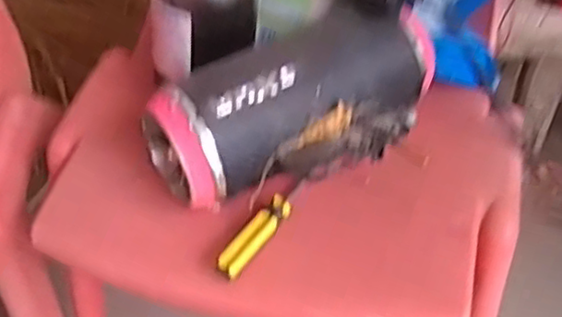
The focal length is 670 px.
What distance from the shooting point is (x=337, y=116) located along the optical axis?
430 millimetres

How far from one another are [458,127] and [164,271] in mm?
225

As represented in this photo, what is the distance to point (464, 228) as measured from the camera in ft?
1.403

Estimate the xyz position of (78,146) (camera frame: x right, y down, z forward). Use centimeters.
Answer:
(-15.1, -0.9, 49.7)

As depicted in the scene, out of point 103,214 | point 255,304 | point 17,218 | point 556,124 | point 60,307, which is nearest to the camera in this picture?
point 255,304

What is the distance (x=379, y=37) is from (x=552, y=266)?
43.4 centimetres

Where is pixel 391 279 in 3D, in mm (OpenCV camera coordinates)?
(69, 76, 419)

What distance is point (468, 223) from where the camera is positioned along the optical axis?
430 mm

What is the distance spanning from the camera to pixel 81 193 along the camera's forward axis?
1.536 feet

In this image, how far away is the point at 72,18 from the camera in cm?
101.8

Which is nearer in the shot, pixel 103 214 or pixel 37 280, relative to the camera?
pixel 103 214

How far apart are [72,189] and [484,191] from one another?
0.284 metres

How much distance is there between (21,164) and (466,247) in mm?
339

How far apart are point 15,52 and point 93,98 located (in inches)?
4.40

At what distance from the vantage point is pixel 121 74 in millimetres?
539

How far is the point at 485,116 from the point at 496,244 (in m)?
0.091

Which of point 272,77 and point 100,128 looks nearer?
point 272,77

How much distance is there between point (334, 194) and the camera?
44.9 centimetres

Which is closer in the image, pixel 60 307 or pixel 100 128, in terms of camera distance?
pixel 100 128

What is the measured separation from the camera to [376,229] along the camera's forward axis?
0.436 meters

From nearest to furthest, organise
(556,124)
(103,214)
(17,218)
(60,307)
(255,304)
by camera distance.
(255,304) < (103,214) < (17,218) < (60,307) < (556,124)

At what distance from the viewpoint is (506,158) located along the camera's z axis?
0.462m

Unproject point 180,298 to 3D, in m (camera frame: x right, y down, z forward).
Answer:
(-0.063, 0.088, 0.418)
